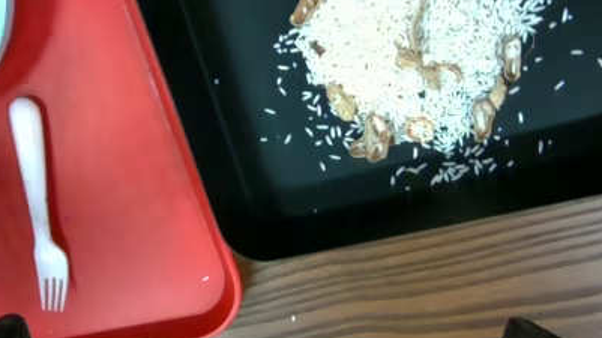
The distance between the lens and the surface at (575, 113) is 10.9 inches.
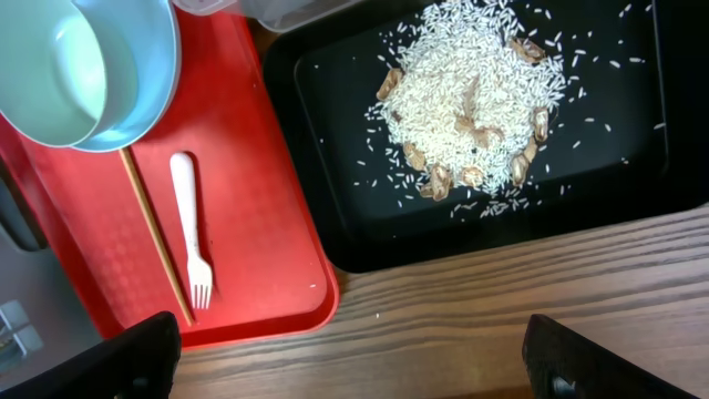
The distance between the lens and the fork @ (191, 239) is 13.7 inches.
